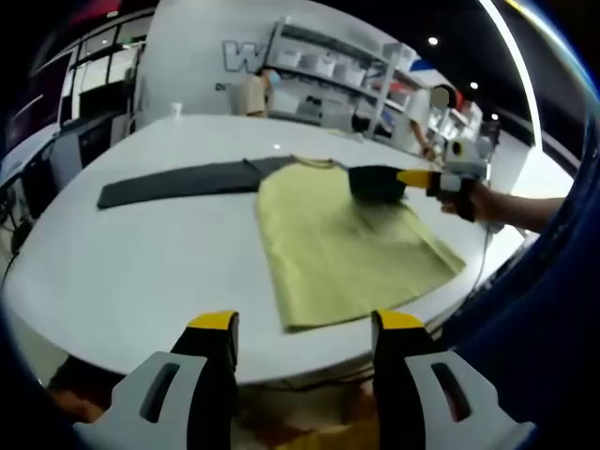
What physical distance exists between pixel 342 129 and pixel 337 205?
1.79 m

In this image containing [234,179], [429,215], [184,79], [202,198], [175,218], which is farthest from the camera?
[184,79]

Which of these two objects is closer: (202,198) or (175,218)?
(175,218)

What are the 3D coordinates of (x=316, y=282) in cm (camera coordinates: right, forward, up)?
(1.3, 21.2, -6.3)

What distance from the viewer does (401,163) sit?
37.69 inches

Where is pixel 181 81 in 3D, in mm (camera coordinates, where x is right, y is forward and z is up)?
(-1549, 1653, 1808)

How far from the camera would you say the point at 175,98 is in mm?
1761

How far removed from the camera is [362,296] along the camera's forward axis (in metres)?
0.21

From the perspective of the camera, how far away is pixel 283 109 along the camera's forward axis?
214.7 centimetres

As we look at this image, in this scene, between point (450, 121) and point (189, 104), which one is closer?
point (189, 104)

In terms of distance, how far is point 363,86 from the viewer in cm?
218.8

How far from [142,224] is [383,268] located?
339 millimetres

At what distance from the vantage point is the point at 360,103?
2.64 m

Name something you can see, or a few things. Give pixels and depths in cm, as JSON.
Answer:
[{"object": "yellow shirt", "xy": [342, 239], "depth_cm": 28.5}]

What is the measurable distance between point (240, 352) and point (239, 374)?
0.067 ft

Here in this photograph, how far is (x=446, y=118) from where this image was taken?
261.1 cm

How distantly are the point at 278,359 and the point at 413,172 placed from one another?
27.3 centimetres

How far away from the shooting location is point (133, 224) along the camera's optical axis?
0.660 ft
